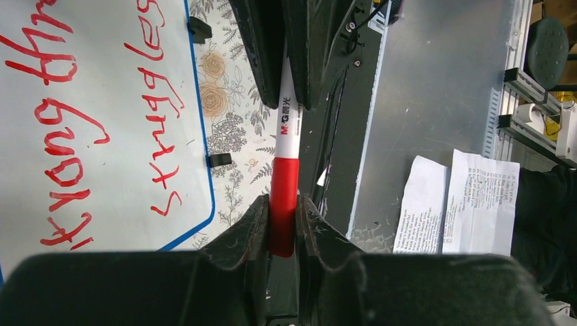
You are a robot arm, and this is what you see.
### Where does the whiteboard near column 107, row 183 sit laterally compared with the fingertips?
11.4 cm left

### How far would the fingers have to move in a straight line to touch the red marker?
approx. 3.5 cm

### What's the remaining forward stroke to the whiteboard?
approx. 2.9 cm

